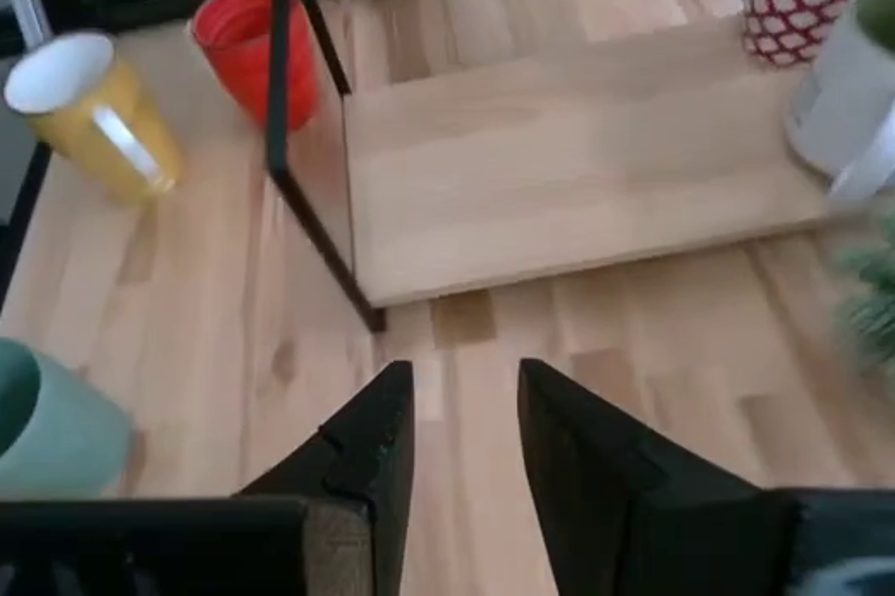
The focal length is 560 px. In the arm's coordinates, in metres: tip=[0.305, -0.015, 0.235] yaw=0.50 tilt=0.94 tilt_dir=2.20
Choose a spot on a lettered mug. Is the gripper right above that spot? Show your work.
Lettered mug: pixel (871, 117)
Going straight down, the gripper lands at: (511, 558)
Gap right in the picture: about 0.213 m
Gap up in the picture: about 0.196 m
Picture right, in the arm's axes = (cos(yaw), sin(yaw)) = (cos(0.50), sin(0.50)) = (0.878, 0.479)
Picture up, in the arm's axes = (-sin(yaw), cos(yaw)) = (-0.479, 0.878)
Move = gap right * picture right + gap up * picture up = 0.213 * (0.878, 0.479) + 0.196 * (-0.479, 0.878) = (0.093, 0.274) m
Target = tip + move = (0.305, -0.015) + (0.093, 0.274) = (0.398, 0.259) m
Length of the move = sqrt(0.093^2 + 0.274^2) = 0.289 m
Lined up (within 0.02 m)? 0.289 >= 0.02, so no
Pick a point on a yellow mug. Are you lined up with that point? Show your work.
Yellow mug: pixel (73, 88)
Going straight down, the gripper lands at: (511, 558)
Gap right in the picture: about -0.297 m
Gap up in the picture: about 0.310 m
Picture right, in the arm's axes = (cos(yaw), sin(yaw)) = (cos(0.50), sin(0.50)) = (0.878, 0.479)
Picture up, in the arm's axes = (-sin(yaw), cos(yaw)) = (-0.479, 0.878)
Move = gap right * picture right + gap up * picture up = -0.297 * (0.878, 0.479) + 0.310 * (-0.479, 0.878) = (-0.409, 0.130) m
Target = tip + move = (0.305, -0.015) + (-0.409, 0.130) = (-0.104, 0.115) m
Length of the move = sqrt((-0.409)^2 + 0.130^2) = 0.429 m
Lined up (within 0.02 m)? 0.429 >= 0.02, so no
